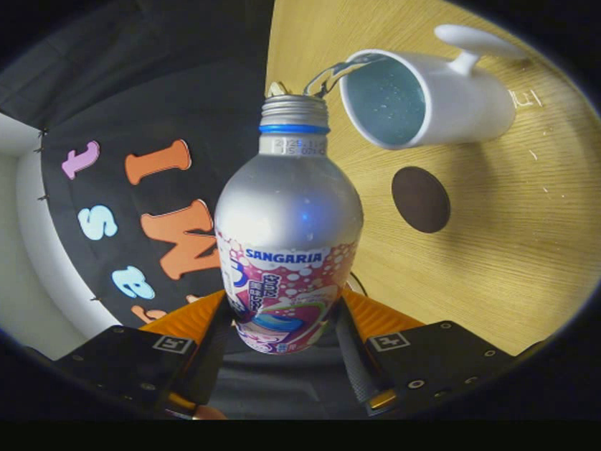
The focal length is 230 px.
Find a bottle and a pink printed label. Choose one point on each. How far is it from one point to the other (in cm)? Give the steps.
Bottle: pixel (288, 212), depth ≈ 7.9 cm
Pink printed label: pixel (282, 284), depth ≈ 8.9 cm
Gap in the image plane ≈ 3.3 cm
Depth gap = 8.9 - 7.9 = 1.0 cm
Distance = √(gap in the image plane² + depth gap²) = √(3.3² + 1.0²) = 3.4 cm
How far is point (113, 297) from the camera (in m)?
0.823
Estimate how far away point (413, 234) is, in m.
0.238
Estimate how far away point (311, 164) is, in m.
0.086
